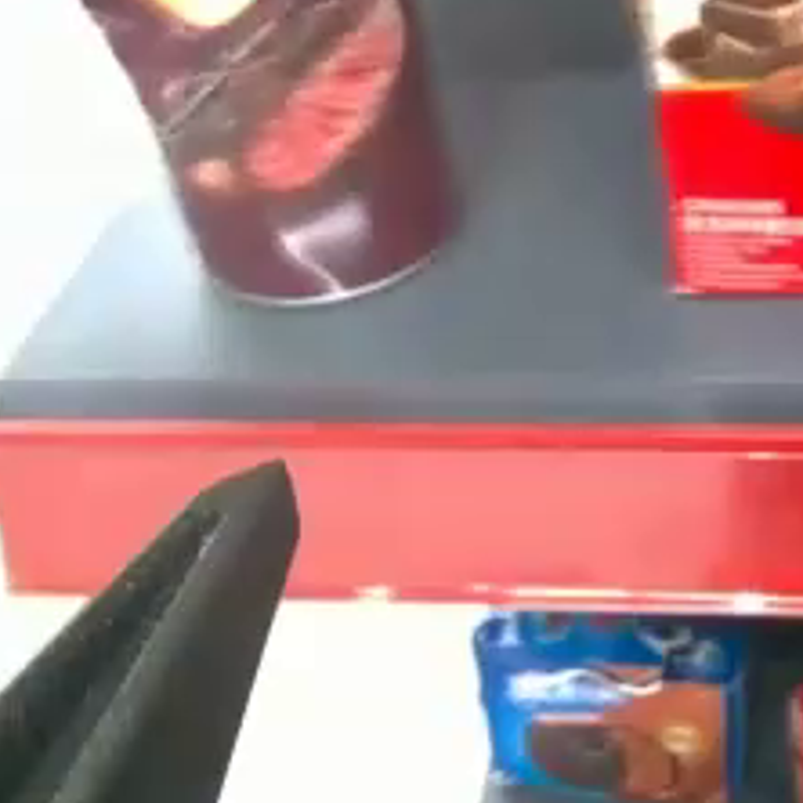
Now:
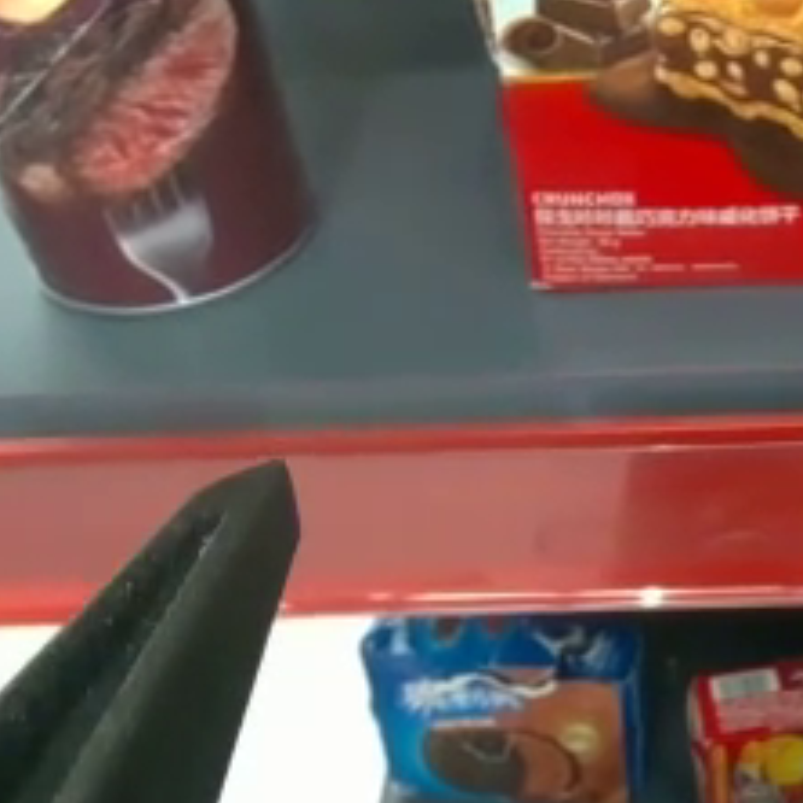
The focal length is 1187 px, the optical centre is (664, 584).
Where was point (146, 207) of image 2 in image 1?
[308, 204]
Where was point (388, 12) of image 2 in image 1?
[539, 17]
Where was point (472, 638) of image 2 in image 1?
[580, 634]
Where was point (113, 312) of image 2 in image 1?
[272, 303]
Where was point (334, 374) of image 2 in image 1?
[480, 370]
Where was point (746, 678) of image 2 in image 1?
out of view
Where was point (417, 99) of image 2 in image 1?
[566, 103]
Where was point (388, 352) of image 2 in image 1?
[533, 351]
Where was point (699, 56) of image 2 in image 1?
out of view
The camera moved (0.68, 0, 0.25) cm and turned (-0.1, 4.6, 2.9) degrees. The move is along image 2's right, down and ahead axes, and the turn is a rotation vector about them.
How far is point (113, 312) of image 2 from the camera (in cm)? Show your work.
Match in image 1: (272, 303)
Lens distortion: small
Corrected for the turn = (272, 303) rotated by (0.1, -4.6, -2.9) degrees = (149, 315)
Parallax in x = 149 − 113 = 36 px
Pixels from centre = 149 − 664 = -515 px
Depth = (focal length × move right − pixels from centre × move ahead) ÷ parallax = (1187 × 0.68 − (-515) × 0.25) ÷ 36 = (807.16 − (-128.75)) ÷ 36 = 935.91 ÷ 36 = 26.0 cm
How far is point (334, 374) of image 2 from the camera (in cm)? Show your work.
Match in image 1: (480, 370)
Lens distortion: small
Corrected for the turn = (480, 370) rotated by (0.1, -4.6, -2.9) degrees = (370, 377)
Parallax in x = 370 − 334 = 36 px
Pixels from centre = 370 − 664 = -294 px
Depth = (focal length × move right − pixels from centre × move ahead) ÷ parallax = (1187 × 0.68 − (-294) × 0.25) ÷ 36 = (807.16 − (-73.5)) ÷ 36 = 880.66 ÷ 36 = 24.5 cm
